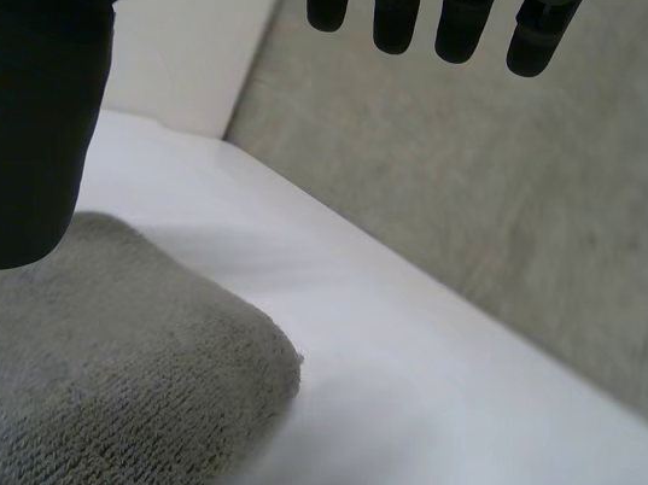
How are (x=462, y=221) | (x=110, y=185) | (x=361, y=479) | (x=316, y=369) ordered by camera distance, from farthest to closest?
(x=462, y=221) → (x=110, y=185) → (x=316, y=369) → (x=361, y=479)

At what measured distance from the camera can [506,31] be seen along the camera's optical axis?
638 millimetres

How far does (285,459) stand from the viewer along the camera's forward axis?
260mm

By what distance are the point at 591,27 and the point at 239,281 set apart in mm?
526

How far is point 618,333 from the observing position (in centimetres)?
56.9

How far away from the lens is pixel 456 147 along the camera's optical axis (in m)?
0.682

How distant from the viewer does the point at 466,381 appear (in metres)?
0.435

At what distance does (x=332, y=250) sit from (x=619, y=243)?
13.32 inches

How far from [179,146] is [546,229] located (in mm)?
547

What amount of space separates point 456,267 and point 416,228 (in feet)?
0.271

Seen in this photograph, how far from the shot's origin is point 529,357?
0.573 metres

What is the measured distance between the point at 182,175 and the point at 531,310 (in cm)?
48.3

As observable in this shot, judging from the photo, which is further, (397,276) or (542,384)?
(397,276)

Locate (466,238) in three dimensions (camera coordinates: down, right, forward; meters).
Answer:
(-0.006, 0.199, 0.675)

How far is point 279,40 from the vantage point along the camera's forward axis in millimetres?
884

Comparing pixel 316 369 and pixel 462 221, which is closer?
pixel 316 369

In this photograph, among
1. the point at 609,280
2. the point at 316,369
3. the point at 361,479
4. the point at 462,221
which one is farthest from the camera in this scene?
the point at 462,221

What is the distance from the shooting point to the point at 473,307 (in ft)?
2.180

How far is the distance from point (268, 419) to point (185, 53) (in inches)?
28.97

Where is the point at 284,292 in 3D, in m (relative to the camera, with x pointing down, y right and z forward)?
(0.045, -0.037, 0.436)

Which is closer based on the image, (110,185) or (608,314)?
(110,185)

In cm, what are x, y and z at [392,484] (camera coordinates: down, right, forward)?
(13.8, 3.9, 27.7)

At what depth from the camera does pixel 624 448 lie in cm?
46.1
